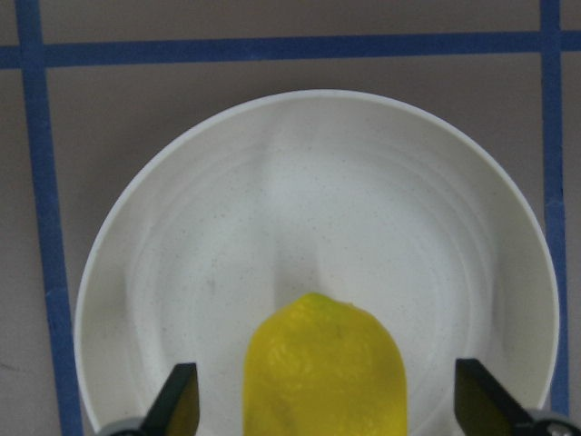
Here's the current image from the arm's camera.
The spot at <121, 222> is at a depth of 163 mm.
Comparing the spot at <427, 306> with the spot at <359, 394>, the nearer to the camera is the spot at <359, 394>.
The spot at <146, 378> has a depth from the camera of 184 mm.
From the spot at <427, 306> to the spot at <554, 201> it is 79 mm.
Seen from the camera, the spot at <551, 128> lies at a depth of 198 mm.
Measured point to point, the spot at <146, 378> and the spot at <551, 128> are 217 mm apart.
